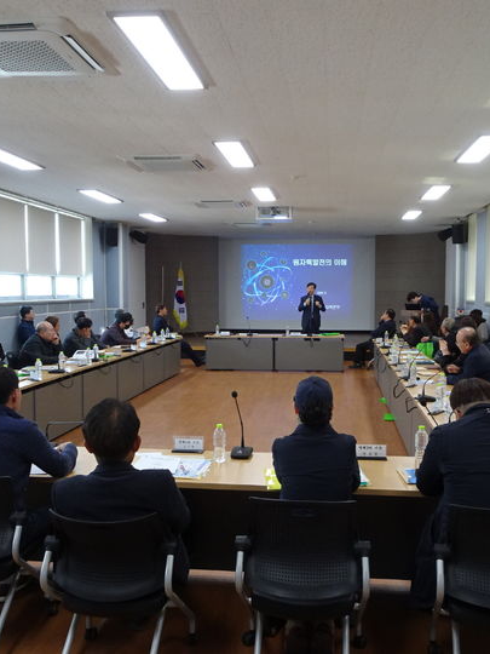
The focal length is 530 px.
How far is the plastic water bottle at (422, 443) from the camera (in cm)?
294.5
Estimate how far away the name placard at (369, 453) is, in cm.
270.9
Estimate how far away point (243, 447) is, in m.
2.734
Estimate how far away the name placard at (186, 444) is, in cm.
282.8
